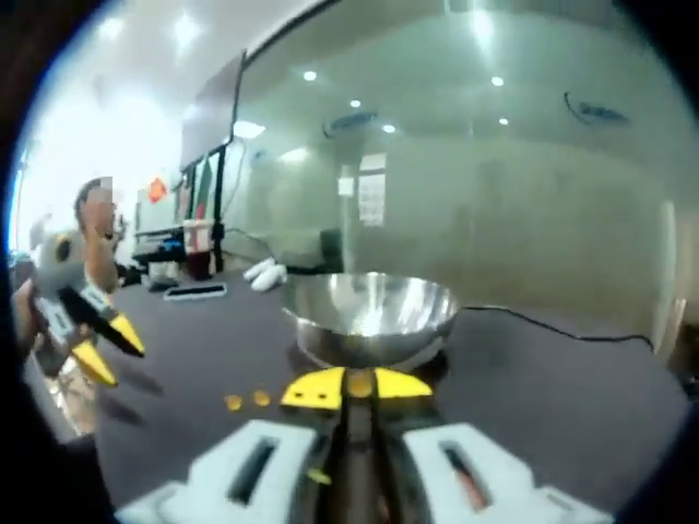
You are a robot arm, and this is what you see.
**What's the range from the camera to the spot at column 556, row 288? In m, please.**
That's 0.394 metres.

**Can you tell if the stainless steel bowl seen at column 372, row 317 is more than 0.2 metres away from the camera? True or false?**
true

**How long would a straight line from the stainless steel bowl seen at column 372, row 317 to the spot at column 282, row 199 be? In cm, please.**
It comes to 80.7 centimetres.

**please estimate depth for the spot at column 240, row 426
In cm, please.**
It's 14.2 centimetres away.

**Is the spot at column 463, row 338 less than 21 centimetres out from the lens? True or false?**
false

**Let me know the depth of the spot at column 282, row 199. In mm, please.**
Somewhere near 939 millimetres.

